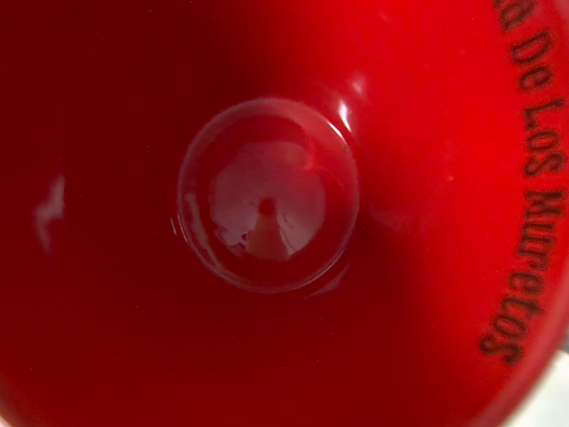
How far is point (277, 420) from where the picture was taken?
68 mm.
Are the camera and point (556, 376) separated by more than 400 mm?
No.
How much distance separates the camera from point (563, 377)?
188 mm.
what is distance of point (559, 380) to the camera
189 mm.
How far away from the viewer does point (286, 381) sit?
81 mm.
Could you work out the distance between point (286, 381) and point (559, 380)?
219 mm.
Any idea how far point (563, 377) is from point (277, 420)?
227 mm.
